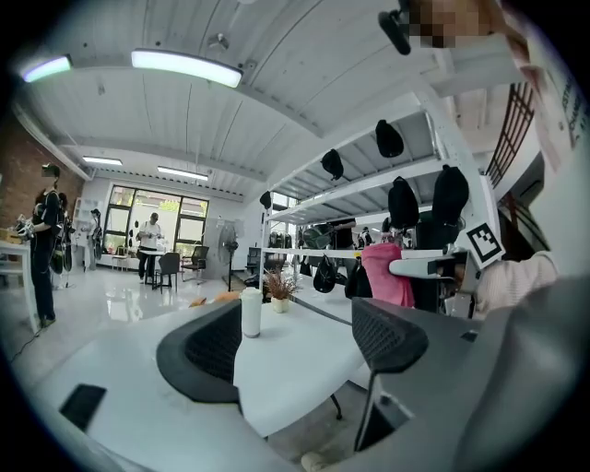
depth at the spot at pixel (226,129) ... 185cm
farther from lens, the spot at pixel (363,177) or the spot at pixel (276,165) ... the spot at pixel (276,165)
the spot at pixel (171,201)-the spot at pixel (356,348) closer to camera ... the spot at pixel (356,348)
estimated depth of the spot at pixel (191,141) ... 198cm
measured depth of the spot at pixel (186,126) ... 161cm
